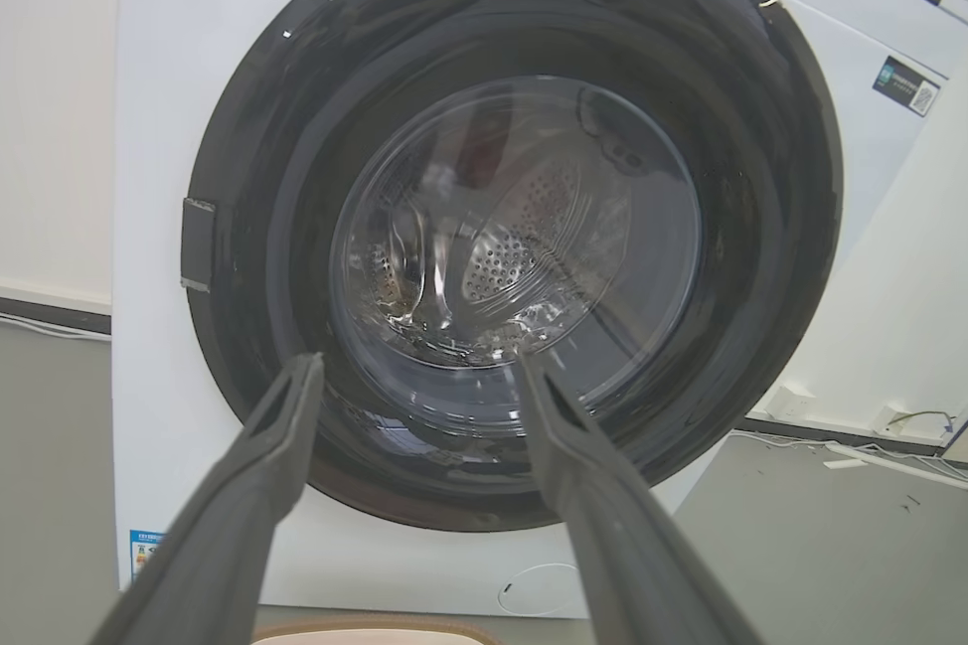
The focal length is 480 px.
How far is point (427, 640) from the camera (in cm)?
42.4
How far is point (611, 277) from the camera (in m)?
0.419
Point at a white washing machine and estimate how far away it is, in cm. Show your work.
Position in the image: (481, 158)
Endpoints: (114, 284), (823, 284)
Apparent span = 823 - 114 = 709 px
Real span ≈ 53.0 cm
Depth = focal length * real span / apparent span = 480 * 53.0 / 709 = 35.9 cm
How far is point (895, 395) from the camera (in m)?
1.018
